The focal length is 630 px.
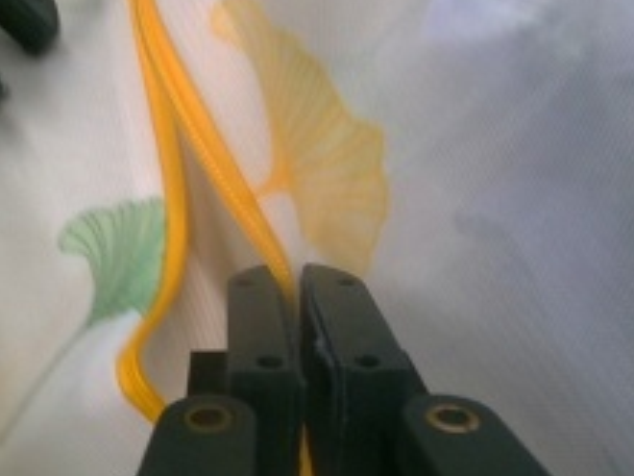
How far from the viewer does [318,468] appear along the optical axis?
83mm

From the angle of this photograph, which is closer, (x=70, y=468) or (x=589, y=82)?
(x=70, y=468)

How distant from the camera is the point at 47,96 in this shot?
16.3 centimetres

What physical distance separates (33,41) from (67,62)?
0.035 feet

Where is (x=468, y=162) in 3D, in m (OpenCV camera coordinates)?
(0.030, -0.015, 0.134)

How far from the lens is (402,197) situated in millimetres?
132

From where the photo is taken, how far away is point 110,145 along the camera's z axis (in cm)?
15.0

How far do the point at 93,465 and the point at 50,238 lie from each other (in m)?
0.058

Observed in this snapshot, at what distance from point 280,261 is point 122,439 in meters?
0.046

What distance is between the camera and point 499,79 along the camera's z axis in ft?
0.470

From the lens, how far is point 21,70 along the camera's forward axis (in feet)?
0.550

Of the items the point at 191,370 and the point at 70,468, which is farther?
the point at 70,468

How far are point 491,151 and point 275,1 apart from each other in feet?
0.230

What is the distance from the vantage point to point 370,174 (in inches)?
5.34

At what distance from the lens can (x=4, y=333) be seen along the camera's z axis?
0.129 m

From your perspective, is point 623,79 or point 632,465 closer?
point 632,465

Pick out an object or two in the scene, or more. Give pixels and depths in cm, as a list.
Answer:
- yellow zipper (165, 151): 14.2 cm

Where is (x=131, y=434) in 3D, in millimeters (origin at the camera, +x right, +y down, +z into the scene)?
(-34, 36, 110)
